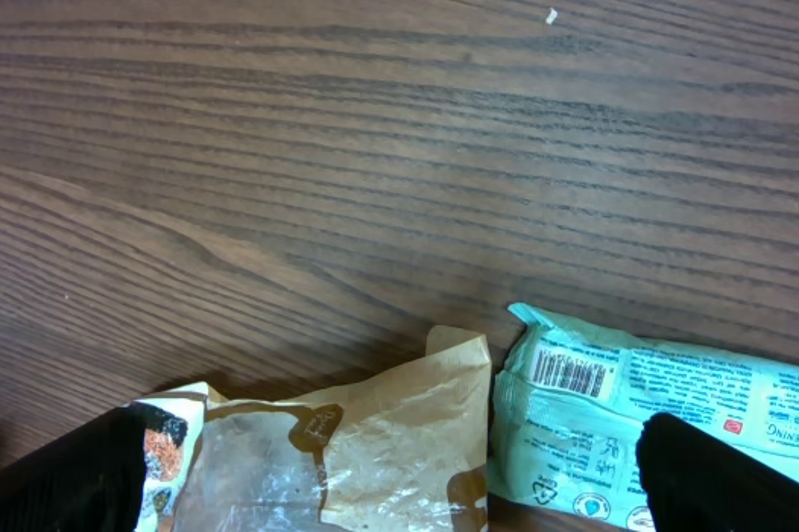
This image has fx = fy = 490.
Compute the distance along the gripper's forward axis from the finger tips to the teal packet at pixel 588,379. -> 74 millimeters.
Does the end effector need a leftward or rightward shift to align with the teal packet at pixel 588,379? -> Right.
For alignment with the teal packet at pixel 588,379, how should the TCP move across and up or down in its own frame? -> 67 millimeters right, 45 millimeters down.
